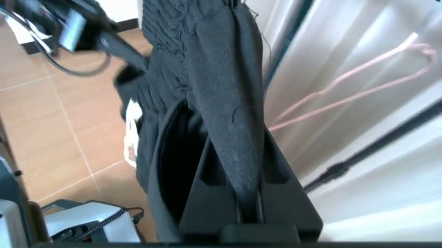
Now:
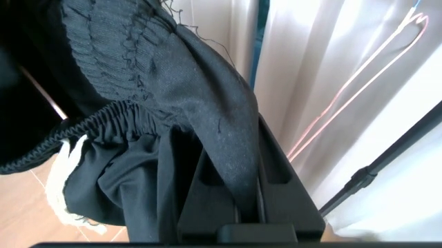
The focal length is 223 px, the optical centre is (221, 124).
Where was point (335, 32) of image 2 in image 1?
[360, 45]
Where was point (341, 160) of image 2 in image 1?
[327, 164]
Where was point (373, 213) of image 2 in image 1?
[338, 222]
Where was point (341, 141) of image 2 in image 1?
[332, 146]
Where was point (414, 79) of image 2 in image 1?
[409, 105]
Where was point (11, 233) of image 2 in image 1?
[23, 133]
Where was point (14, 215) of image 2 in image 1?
[28, 119]
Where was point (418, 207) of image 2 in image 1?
[377, 226]
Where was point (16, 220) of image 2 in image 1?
[29, 124]
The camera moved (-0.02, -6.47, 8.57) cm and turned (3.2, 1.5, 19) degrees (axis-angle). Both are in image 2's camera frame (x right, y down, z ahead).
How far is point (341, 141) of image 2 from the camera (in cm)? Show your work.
Match in image 1: (332, 146)
Lens distortion: small
Without the rotation = (332, 146) rotated by (-3.2, -1.5, -19) degrees = (328, 122)
Disparity in y = 122 − 141 = -19 px
Pixels from centre = 122 − 124 = -2 px
Depth = (focal length × move down − pixels from centre × move ahead) ÷ disparity = (223 × (-6.47) − (-2) × 8.57) ÷ (-19) = (-1442.81 − (-17.14)) ÷ (-19) = -1425.67 ÷ (-19) = 75.0 cm
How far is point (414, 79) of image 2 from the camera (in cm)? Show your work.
Match in image 1: (409, 105)
Lens distortion: small
Without the rotation = (409, 105) rotated by (-3.2, -1.5, -19) degrees = (384, 60)
Disparity in x = 384 − 414 = -30 px
Pixels from centre = 384 − 221 = 163 px
Depth = (focal length × move right − pixels from centre × move ahead) ÷ disparity = (223 × (-0.02) − 163 × 8.57) ÷ (-30) = (-4.46 − 1396.91) ÷ (-30) = -1401.37 ÷ (-30) = 46.7 cm
